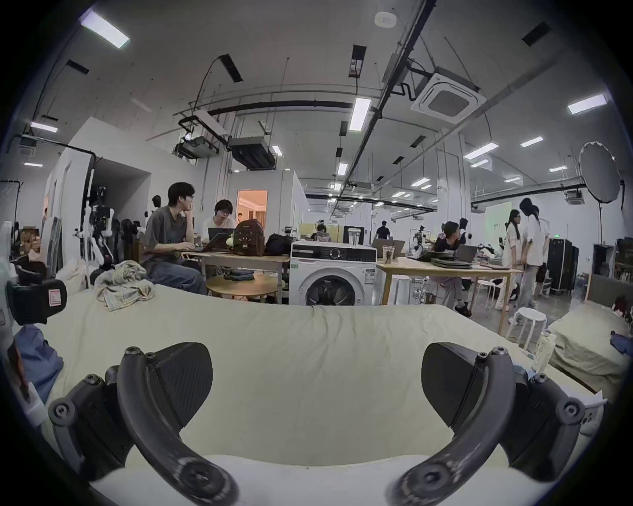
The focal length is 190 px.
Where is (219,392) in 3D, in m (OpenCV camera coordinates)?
(-0.200, 0.289, 0.283)

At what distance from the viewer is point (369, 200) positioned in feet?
25.493

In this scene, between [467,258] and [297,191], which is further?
[297,191]

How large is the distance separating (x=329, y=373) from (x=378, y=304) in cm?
100.4

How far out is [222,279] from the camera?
170.7cm

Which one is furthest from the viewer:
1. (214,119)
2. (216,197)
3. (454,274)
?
(216,197)

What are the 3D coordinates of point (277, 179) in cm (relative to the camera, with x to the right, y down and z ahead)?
(-131.4, -250.3, 595.8)

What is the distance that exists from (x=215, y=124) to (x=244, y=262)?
406.3cm

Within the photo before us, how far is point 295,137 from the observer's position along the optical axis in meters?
6.692

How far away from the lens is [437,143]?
447.0 centimetres

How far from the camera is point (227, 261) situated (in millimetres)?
1333

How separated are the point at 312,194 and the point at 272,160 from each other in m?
2.656

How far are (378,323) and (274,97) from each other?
5.990 metres

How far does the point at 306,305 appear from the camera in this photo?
1.279 m

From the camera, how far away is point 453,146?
4788mm

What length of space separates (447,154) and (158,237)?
25.317 ft

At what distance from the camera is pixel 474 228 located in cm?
486.8

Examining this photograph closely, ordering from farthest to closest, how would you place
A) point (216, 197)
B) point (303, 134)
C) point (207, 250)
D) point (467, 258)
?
point (303, 134)
point (216, 197)
point (467, 258)
point (207, 250)

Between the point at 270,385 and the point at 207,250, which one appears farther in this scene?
the point at 207,250

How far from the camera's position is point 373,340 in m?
0.557

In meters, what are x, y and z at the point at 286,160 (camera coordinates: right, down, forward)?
(-1.361, -4.132, 7.647)

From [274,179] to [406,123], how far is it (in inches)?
200.70

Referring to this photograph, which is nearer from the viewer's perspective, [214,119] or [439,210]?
[214,119]
